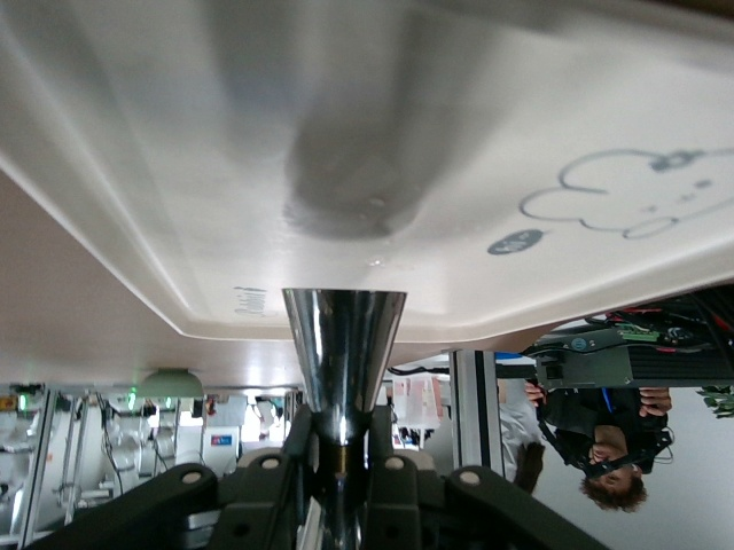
[INFO] distance from the cup at (344, 350) to point (577, 369): 391 mm
[INFO] distance from the tray at (482, 138) to point (436, 315): 220 mm
[INFO] distance from point (385, 210) to point (468, 45): 66 mm
[INFO] distance from point (536, 28) to point (8, 160): 98 mm
[INFO] depth of point (536, 28): 68 mm
[INFO] farther from lens, the tray at (482, 138) or point (436, 315): Point (436, 315)
